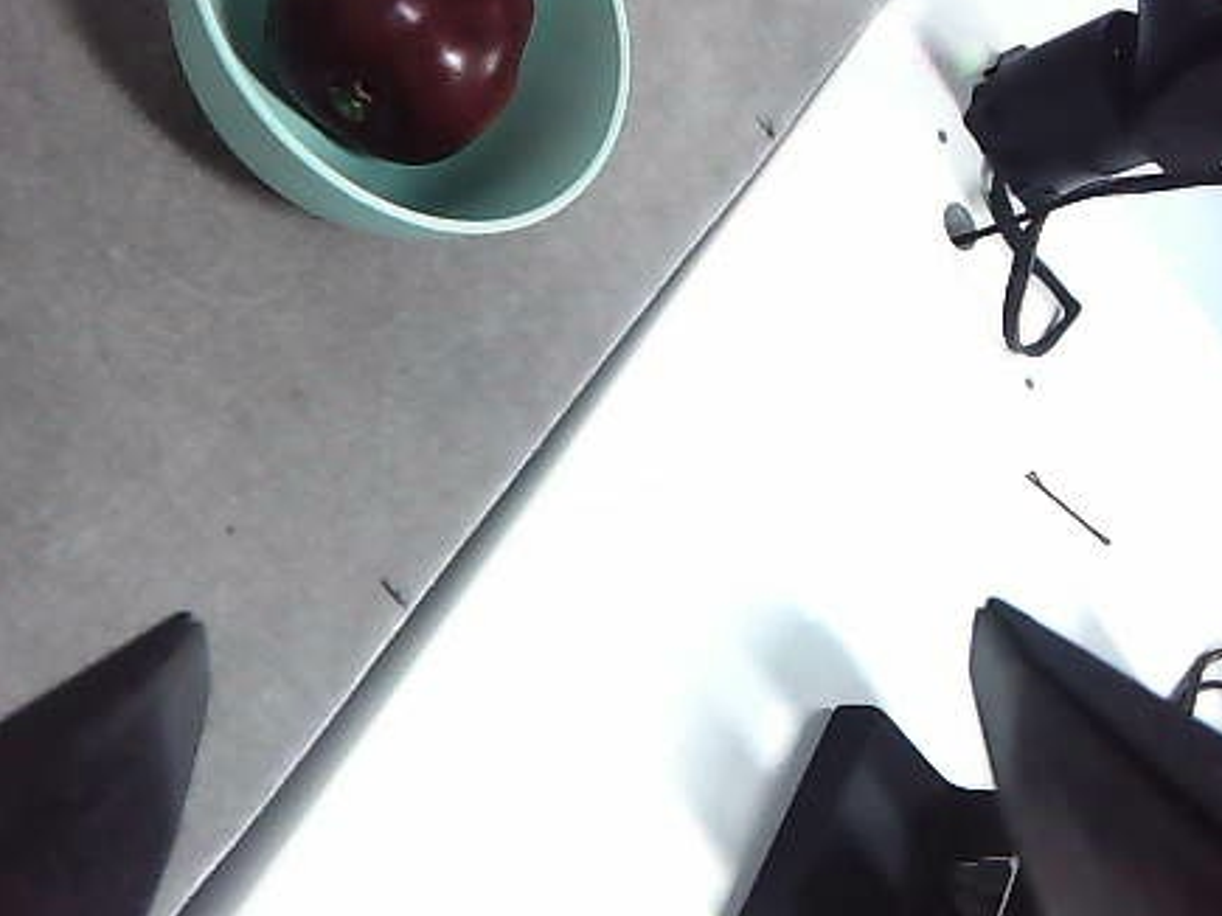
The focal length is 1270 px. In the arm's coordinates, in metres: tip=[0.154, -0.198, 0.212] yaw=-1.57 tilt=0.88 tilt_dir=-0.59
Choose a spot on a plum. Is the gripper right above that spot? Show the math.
Plum: pixel (408, 23)
Spot straight below the gripper: (95, 727)
Offset right in the picture ≈ 0.040 m
Offset up in the picture ≈ 0.160 m
Picture right, in the arm's axes = (cos(yaw), sin(yaw)) = (cos(-1.57), sin(-1.57)) = (0.001, -1.000)
Picture up, in the arm's axes = (-sin(yaw), cos(yaw)) = (1.000, 0.001)
Move = offset right × picture right + offset up × picture up = 0.040 × (0.001, -1.000) + 0.160 × (1.000, 0.001) = (0.160, -0.040) m
Target = tip + move = (0.154, -0.198) + (0.160, -0.040) = (0.314, -0.238) m
Distance to move = √(0.160² + (-0.040)²) = 0.165 m
Lined up (within 0.02 m)? 0.165 ≥ 0.02, so no
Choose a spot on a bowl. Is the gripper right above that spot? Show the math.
Bowl: pixel (580, 54)
Spot straight below the gripper: (95, 727)
Offset right in the picture ≈ 0.096 m
Offset up in the picture ≈ 0.175 m
Picture right, in the arm's axes = (cos(yaw), sin(yaw)) = (cos(-1.57), sin(-1.57)) = (0.001, -1.000)
Picture up, in the arm's axes = (-sin(yaw), cos(yaw)) = (1.000, 0.001)
Move = offset right × picture right + offset up × picture up = 0.096 × (0.001, -1.000) + 0.175 × (1.000, 0.001) = (0.175, -0.096) m
Target = tip + move = (0.154, -0.198) + (0.175, -0.096) = (0.329, -0.294) m
Distance to move = √(0.175² + (-0.096)²) = 0.200 m
Lined up (within 0.02 m)? 0.200 ≥ 0.02, so no
